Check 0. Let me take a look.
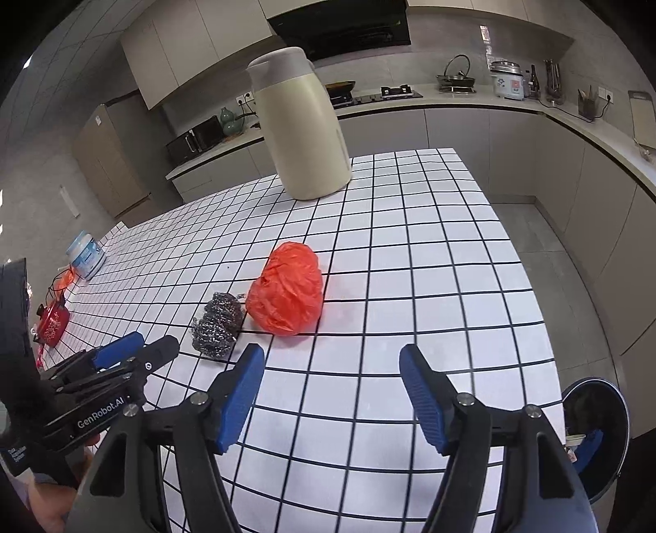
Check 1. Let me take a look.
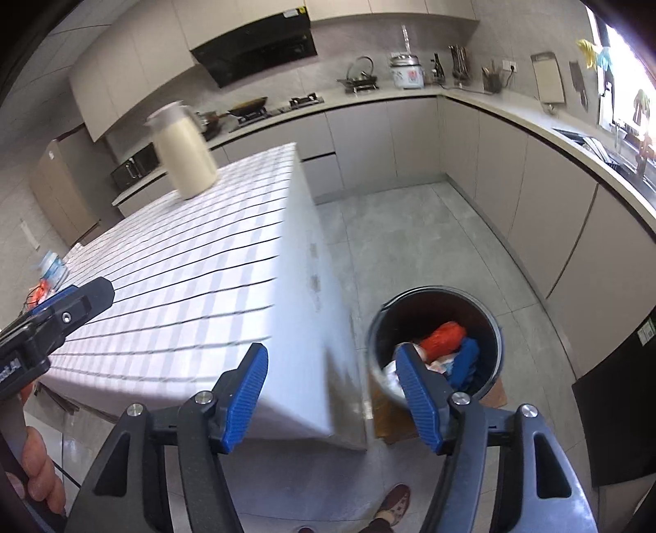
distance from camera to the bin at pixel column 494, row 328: 36.5 centimetres.
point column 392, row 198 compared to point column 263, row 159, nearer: Point column 263, row 159.
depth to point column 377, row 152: 168.9 centimetres.
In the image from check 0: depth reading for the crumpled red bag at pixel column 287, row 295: 21.9 centimetres.
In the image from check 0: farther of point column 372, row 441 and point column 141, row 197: Point column 141, row 197.
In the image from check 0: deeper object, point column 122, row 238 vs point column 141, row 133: Point column 141, row 133.
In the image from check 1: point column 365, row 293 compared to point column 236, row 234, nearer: Point column 236, row 234.
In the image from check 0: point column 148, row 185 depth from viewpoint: 166.6 centimetres.
